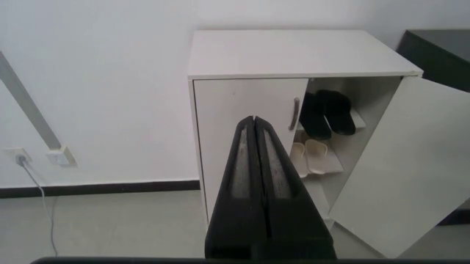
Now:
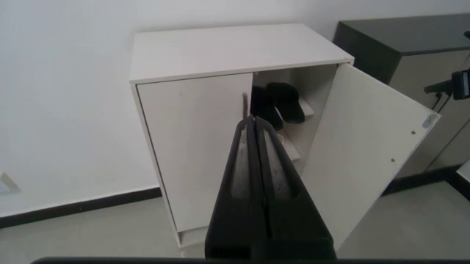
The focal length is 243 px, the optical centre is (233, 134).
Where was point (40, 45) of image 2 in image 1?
[111, 36]
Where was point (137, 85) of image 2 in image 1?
[194, 80]
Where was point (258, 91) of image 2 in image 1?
[308, 97]
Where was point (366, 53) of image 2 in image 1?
[436, 68]
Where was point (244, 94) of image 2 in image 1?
[296, 99]
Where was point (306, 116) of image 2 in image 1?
[357, 129]
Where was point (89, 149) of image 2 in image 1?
[139, 136]
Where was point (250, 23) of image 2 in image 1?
[308, 27]
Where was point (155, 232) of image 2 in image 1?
[187, 223]
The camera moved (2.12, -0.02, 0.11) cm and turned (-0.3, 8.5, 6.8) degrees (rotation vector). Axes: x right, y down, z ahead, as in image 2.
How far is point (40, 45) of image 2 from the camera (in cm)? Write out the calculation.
In image 1: (111, 36)
Lens distortion: small
Without the rotation = (111, 36) rotated by (0.3, -8.5, -6.8) degrees = (49, 44)
Disparity in x = 49 - 40 = 9 px, too small to triangulate
Depth ≈ 57.4 cm
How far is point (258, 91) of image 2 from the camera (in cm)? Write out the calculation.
In image 1: (308, 97)
Lens distortion: small
Without the rotation = (308, 97) rotated by (0.3, -8.5, -6.8) degrees = (265, 91)
Disparity in x = 265 - 258 = 7 px, too small to triangulate
Depth ≈ 73.0 cm
